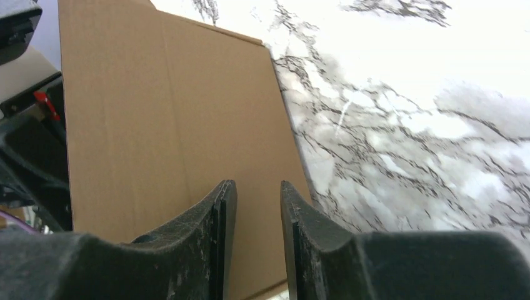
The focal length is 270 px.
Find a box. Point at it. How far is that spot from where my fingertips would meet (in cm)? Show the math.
Where the fingertips would meet: pixel (257, 186), depth ~ 14.9 cm
Box: pixel (179, 126), depth ~ 15.4 cm
Forward = object depth - fingertip depth = 15.4 - 14.9 = 0.5 cm
Right of the fingertips ~ -4.4 cm
Down from the fingertips ~ -3.3 cm
Straight-line distance = sqrt(forward**2 + right**2 + down**2) = sqrt(0.5**2 + (-4.4)**2 + (-3.3)**2) = 5.5 cm
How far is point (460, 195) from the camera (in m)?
0.14
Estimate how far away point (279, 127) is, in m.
0.20
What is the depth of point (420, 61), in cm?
15.6
